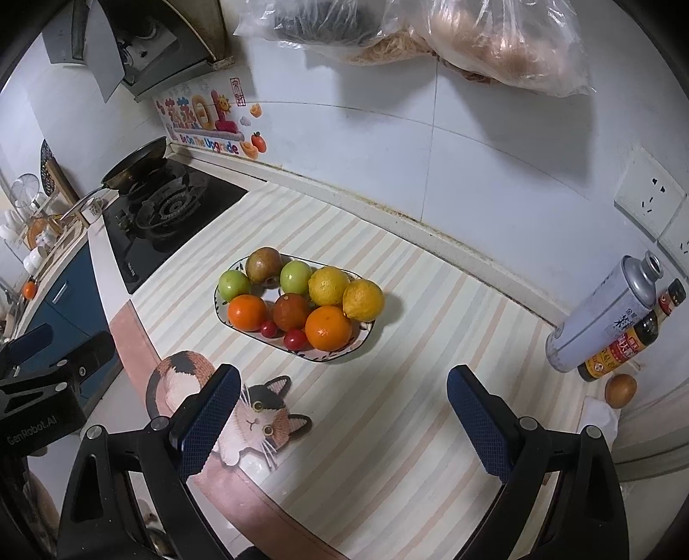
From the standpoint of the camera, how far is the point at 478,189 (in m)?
0.33

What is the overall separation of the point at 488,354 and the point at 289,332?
0.30 meters

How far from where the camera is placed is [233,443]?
314 mm

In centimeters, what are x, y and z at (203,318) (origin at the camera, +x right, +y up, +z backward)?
(-25.2, -4.6, -43.6)

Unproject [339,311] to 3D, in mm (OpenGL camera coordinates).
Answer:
(-5, -25, -360)

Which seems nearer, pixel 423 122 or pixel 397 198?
pixel 423 122

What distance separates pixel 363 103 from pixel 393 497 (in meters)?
0.56

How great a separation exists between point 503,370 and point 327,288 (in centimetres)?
29.7

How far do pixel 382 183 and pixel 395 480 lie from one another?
0.47 meters

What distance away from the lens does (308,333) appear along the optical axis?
0.36m

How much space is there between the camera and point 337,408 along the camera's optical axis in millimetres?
340

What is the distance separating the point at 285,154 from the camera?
551 mm

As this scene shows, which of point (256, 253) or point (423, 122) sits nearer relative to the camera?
point (423, 122)

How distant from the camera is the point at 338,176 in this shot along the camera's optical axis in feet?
1.66

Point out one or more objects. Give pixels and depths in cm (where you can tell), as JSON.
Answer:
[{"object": "sauce bottle", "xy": [633, 336]}, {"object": "metal can", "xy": [603, 314]}, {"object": "oval patterned plate", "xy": [360, 337], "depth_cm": 36.9}]

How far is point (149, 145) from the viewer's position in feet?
2.49

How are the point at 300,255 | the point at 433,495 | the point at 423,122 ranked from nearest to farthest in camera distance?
the point at 433,495, the point at 423,122, the point at 300,255

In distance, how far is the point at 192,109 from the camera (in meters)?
0.62
